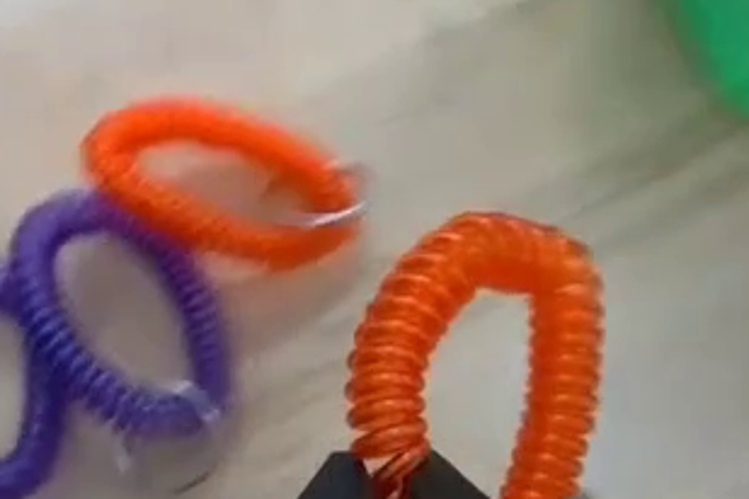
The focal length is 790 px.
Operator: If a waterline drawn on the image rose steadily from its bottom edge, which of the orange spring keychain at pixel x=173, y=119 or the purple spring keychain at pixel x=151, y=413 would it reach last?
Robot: The orange spring keychain.
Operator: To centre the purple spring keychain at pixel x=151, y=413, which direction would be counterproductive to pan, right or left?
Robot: Right.
